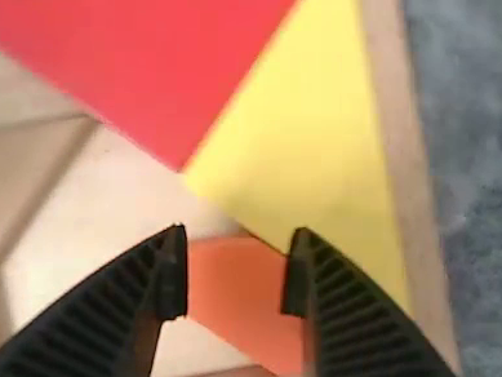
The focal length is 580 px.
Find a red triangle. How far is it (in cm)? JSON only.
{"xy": [154, 44], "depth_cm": 13.8}
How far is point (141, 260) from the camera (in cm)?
11.0
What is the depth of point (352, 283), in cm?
10.6
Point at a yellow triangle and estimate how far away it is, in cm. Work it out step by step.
Pixel: (291, 158)
Opposite edges: (192, 158), (379, 125)
Apparent size = sqrt((379 - 192)**2 + (158 - 125)**2) = 190 px
Physical size ~ 4.5 cm
Distance = focal length * physical size / apparent size = 580 * 4.5 / 190 = 13.7 cm
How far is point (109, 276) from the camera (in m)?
0.104
